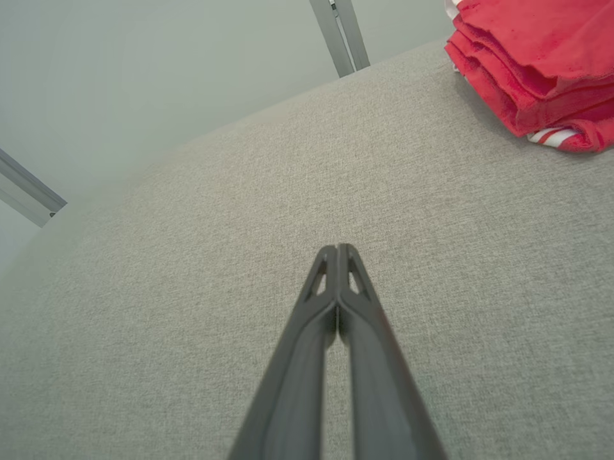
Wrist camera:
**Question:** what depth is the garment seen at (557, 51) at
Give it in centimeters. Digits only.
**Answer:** 17.1

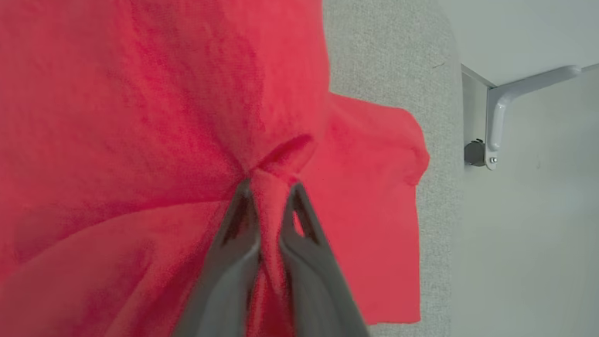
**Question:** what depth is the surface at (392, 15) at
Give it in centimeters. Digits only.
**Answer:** 34.9

